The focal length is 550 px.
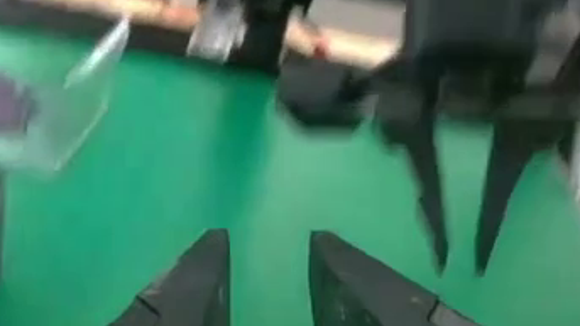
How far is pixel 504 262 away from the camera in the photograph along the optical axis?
1.636 feet

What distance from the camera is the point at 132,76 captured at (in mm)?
602

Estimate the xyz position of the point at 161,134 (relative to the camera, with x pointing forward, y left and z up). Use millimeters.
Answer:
(531, 128, 28)

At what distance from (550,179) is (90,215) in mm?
484

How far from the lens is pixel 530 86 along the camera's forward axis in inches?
10.81

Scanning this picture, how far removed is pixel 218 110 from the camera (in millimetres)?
587

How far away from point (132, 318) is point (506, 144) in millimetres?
232

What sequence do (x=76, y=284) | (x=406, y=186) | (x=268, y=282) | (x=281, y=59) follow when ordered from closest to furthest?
1. (x=76, y=284)
2. (x=268, y=282)
3. (x=406, y=186)
4. (x=281, y=59)

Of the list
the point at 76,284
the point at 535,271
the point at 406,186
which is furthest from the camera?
the point at 406,186

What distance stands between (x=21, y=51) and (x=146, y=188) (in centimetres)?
26.8

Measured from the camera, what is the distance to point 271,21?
2.096ft

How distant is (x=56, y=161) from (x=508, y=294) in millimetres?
395

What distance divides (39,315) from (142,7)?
0.494 metres

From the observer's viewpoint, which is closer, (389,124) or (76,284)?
(389,124)

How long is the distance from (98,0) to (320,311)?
720mm

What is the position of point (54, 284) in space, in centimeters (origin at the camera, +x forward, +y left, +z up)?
(36.5, 16.4, -8.5)

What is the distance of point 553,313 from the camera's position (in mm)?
464

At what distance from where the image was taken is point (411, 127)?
273 millimetres

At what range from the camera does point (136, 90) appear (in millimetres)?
581

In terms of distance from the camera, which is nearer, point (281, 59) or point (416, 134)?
point (416, 134)

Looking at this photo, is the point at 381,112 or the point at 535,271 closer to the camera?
the point at 381,112

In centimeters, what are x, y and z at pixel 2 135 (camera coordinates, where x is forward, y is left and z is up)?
(46.8, 26.1, 2.5)

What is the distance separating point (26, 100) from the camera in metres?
0.515
